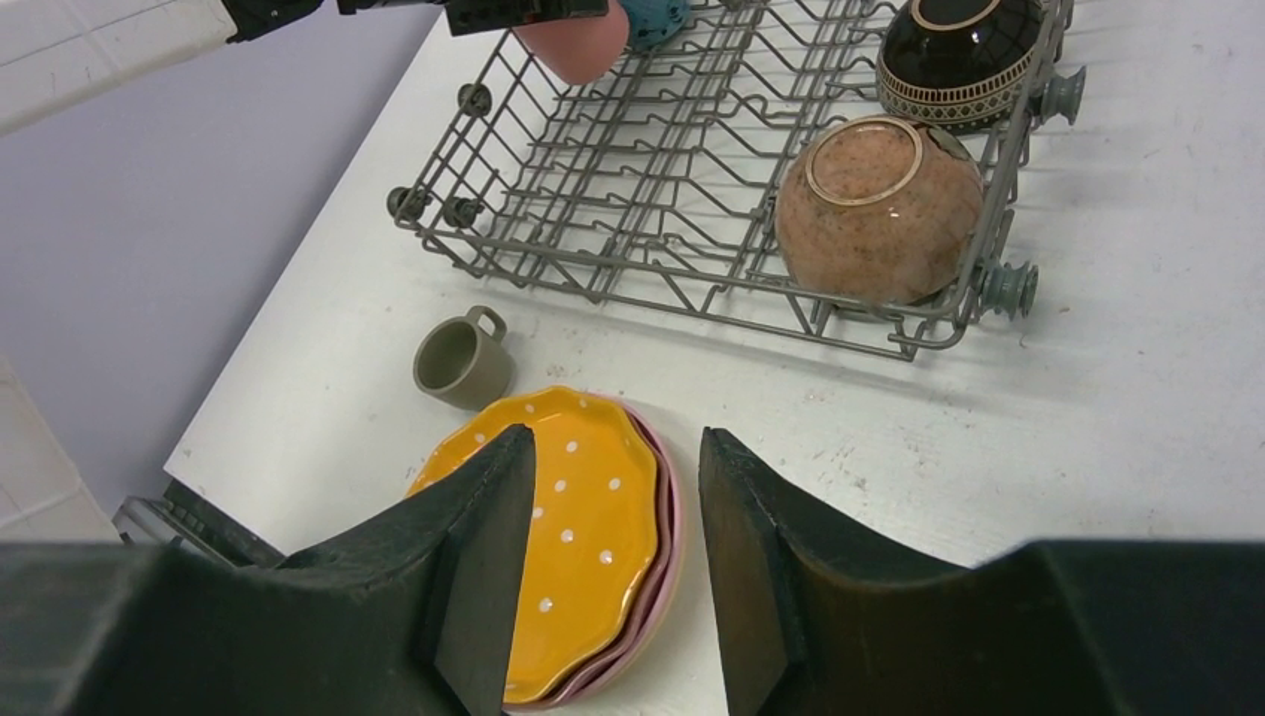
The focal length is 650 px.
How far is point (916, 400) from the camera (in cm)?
37.9
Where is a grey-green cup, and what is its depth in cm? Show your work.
Location: (463, 379)
Edges: (419, 387), (502, 345)
Apparent size = √((502 - 419)² + (387 - 345)²) = 93 px
Actual size ≈ 7.3 cm
Distance from the camera = focal length · actual size / apparent size = 650 · 7.3 / 93 = 51.0 cm
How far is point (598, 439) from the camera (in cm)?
41.7
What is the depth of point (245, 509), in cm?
62.0
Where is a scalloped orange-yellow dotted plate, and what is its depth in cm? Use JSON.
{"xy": [594, 528], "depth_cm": 38.3}
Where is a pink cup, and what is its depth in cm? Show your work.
Location: (578, 45)
Edges: (539, 58), (627, 35)
Apparent size = √((627 - 539)² + (58 - 35)²) = 91 px
Actual size ≈ 7.9 cm
Distance from the camera = focal length · actual size / apparent size = 650 · 7.9 / 91 = 56.4 cm
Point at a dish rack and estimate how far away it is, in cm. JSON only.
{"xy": [591, 193], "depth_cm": 58.3}
